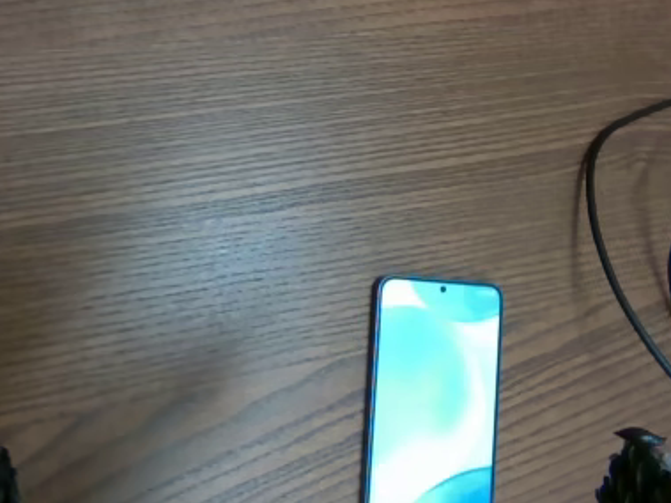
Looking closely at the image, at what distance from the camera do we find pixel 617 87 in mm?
378

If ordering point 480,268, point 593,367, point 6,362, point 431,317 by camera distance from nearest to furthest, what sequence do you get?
point 6,362, point 431,317, point 480,268, point 593,367

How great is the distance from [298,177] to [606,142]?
0.202 m

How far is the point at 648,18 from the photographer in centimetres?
39.0

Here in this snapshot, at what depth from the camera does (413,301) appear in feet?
1.014

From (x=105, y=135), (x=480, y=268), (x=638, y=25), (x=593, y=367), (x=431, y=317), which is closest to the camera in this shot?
(x=105, y=135)

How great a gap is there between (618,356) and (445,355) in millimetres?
127

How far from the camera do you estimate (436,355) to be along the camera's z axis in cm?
31.1

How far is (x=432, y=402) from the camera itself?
0.308m

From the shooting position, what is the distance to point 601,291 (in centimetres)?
36.3

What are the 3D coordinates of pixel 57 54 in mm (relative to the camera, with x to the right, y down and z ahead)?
(-132, -94, 267)

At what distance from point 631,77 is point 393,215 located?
0.191 meters

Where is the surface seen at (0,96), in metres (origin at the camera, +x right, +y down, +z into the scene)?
(-0.155, -0.072, 0.257)

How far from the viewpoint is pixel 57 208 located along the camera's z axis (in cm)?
26.2

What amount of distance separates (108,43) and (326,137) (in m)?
0.118

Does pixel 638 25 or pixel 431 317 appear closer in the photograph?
pixel 431 317

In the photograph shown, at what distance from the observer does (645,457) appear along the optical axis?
8.8 centimetres

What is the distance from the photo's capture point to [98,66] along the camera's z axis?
273 millimetres

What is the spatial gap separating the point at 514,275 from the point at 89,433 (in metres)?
0.245

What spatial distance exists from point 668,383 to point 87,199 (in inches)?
14.35

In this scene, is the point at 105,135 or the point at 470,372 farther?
the point at 470,372

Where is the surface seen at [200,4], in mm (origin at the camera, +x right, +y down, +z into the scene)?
(-69, -125, 292)

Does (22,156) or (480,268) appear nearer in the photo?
(22,156)
